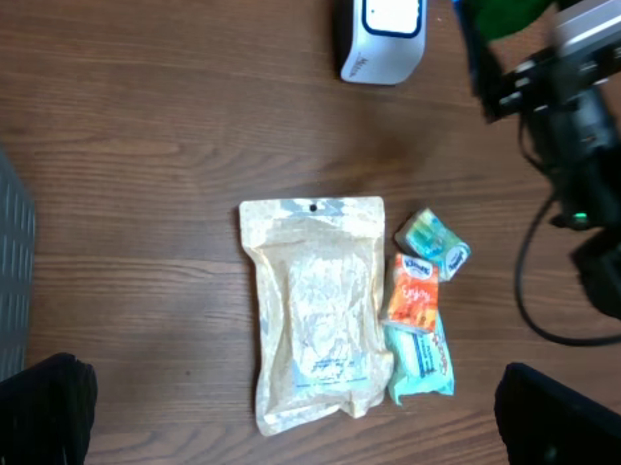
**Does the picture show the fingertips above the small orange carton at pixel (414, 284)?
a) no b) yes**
a) no

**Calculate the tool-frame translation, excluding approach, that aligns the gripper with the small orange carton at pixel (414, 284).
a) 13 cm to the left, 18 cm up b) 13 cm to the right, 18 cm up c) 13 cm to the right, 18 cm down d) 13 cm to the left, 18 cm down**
c) 13 cm to the right, 18 cm down

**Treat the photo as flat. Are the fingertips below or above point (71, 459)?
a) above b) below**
a) above

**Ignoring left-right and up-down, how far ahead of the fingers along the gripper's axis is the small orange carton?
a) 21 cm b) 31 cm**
b) 31 cm

